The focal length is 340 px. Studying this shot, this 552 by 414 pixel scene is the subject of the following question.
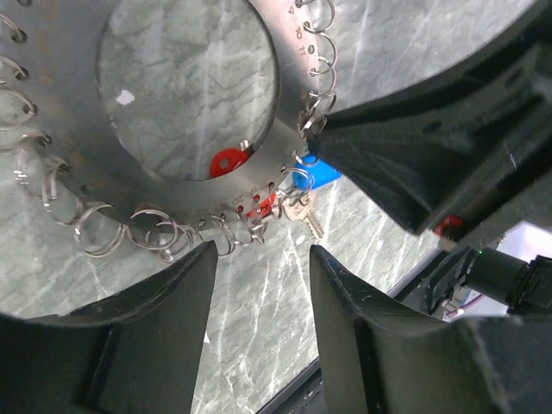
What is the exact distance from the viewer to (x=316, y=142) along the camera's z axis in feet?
0.612

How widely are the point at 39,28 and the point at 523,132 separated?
0.532ft

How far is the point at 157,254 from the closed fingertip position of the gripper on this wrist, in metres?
0.057

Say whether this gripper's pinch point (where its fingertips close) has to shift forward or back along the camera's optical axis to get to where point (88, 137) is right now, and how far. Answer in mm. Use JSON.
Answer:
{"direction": "back", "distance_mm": 18}

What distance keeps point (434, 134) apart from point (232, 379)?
20.6cm

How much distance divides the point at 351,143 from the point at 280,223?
0.239 feet

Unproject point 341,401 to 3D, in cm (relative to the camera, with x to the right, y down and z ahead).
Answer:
(1.6, 4.5, 7.9)

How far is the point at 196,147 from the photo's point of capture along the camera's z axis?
6.42 inches

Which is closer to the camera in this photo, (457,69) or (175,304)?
(175,304)

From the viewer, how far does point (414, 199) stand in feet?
0.565

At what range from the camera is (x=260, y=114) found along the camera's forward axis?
18.0 cm

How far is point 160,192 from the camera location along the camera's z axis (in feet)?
0.518

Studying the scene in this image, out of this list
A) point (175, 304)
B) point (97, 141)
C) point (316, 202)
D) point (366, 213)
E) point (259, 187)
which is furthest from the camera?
point (366, 213)

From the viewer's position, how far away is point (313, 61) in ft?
0.619

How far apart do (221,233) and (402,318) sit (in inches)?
5.22

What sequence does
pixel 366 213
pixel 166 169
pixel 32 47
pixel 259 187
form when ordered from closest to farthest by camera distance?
1. pixel 32 47
2. pixel 166 169
3. pixel 259 187
4. pixel 366 213

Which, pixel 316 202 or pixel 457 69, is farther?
pixel 316 202

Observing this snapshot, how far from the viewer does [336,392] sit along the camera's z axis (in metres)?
0.081

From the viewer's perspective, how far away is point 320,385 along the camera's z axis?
1.071 feet

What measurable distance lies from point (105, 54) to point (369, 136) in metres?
0.117

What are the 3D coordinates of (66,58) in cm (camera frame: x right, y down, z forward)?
(-7.4, -5.4, 11.9)

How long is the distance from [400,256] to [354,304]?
28.6cm

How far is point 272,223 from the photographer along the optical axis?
0.697 feet

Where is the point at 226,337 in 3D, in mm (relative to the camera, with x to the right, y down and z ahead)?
(-32, 84, 221)

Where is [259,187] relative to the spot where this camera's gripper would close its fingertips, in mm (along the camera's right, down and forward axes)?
(-3, -30, 44)

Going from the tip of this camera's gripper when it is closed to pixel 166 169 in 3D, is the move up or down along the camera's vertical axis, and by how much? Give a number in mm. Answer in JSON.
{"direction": "up", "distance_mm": 36}

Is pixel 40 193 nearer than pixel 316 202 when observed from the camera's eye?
Yes
